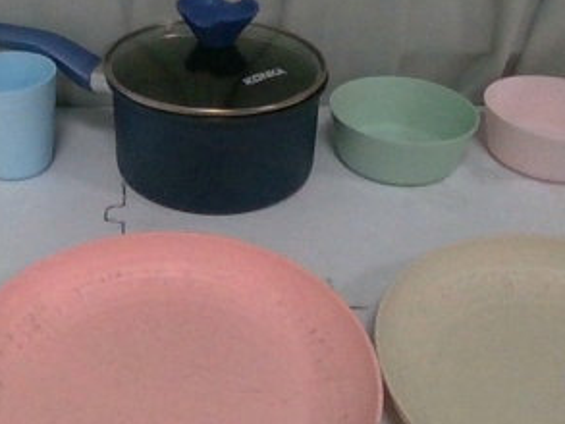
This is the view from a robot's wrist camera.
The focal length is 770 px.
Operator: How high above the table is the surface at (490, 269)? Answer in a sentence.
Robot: Its height is 20 mm.
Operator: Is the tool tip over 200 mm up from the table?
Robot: yes
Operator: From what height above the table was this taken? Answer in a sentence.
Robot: It's 336 mm up.
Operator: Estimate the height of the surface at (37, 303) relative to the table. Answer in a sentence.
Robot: Its height is 17 mm.
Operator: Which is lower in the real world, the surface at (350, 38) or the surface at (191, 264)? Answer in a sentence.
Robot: The surface at (191, 264) is lower.
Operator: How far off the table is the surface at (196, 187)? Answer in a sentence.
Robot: It's 24 mm up.
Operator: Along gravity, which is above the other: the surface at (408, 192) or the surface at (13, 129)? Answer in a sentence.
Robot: The surface at (13, 129) is higher.
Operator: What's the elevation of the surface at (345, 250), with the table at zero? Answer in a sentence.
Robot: It's 0 mm up.
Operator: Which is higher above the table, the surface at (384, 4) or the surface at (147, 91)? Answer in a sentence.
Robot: The surface at (384, 4) is higher.
